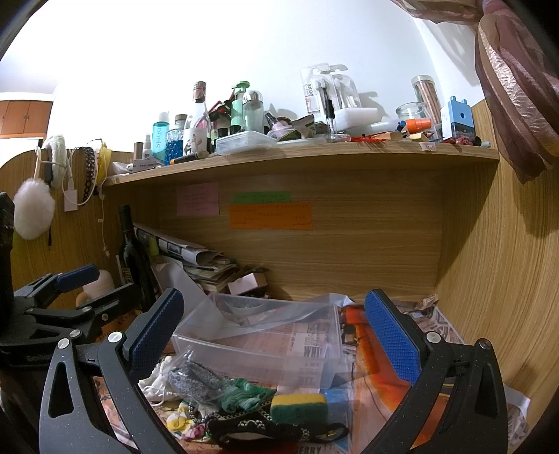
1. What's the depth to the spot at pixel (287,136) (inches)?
10.8
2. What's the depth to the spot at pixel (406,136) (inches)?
8.6
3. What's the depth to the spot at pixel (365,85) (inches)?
15.5
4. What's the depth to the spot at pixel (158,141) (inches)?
17.0
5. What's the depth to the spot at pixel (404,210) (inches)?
16.1
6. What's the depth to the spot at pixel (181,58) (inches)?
19.9
